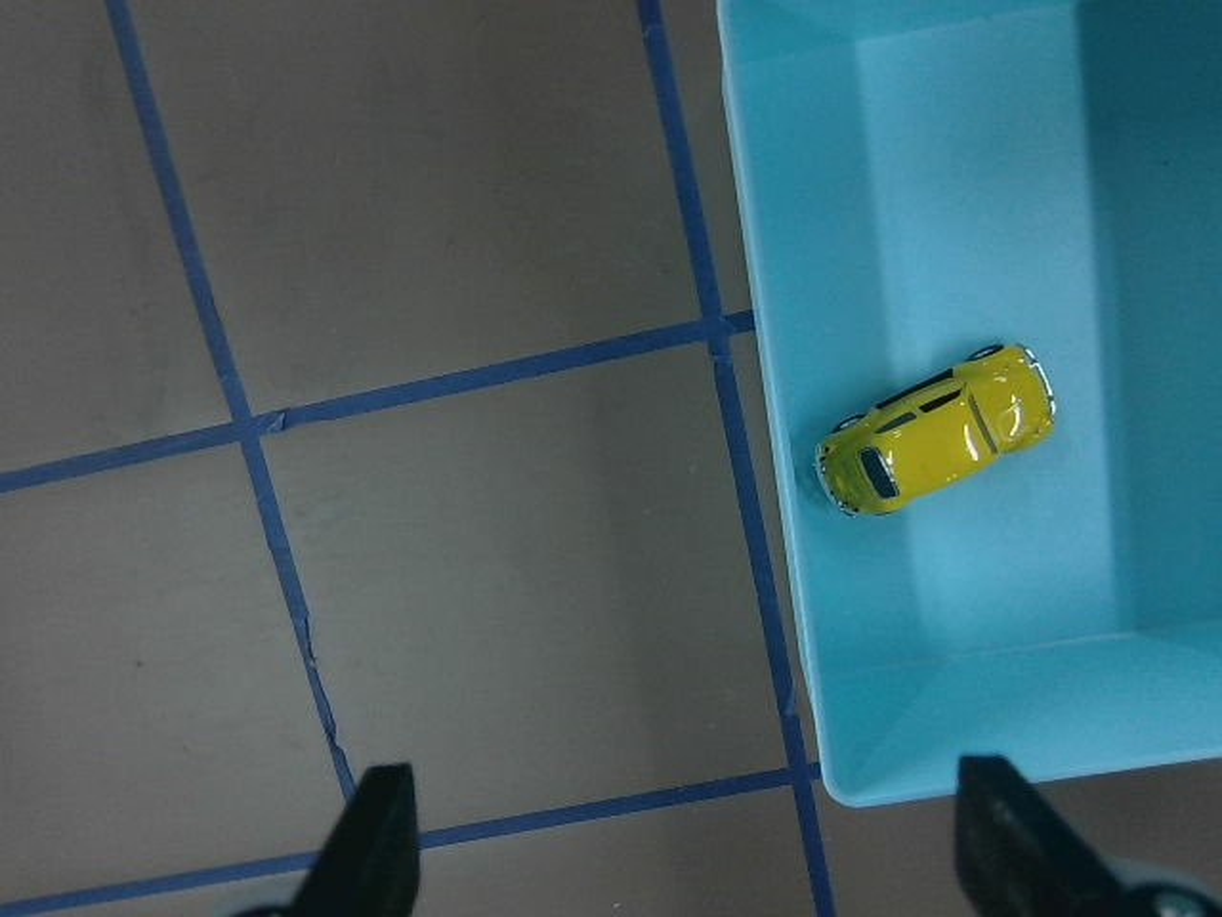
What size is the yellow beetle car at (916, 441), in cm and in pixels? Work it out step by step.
True size ≈ 11.3 cm
Edge pixels: (824, 488), (1046, 377)
Size in the image = √((1046 - 824)² + (488 - 377)²) = 248 px
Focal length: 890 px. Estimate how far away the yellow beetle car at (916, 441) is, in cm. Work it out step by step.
Depth = focal length × true size / size in the image = 890 × 11.3 / 248 = 40.6 cm
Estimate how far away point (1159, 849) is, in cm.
47.4
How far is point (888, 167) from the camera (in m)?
0.410
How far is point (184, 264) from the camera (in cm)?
42.9
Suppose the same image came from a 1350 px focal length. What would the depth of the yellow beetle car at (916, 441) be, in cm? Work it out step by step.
Depth = focal length × true size / size in the image = 1350 × 11.3 / 248 = 61.5 cm
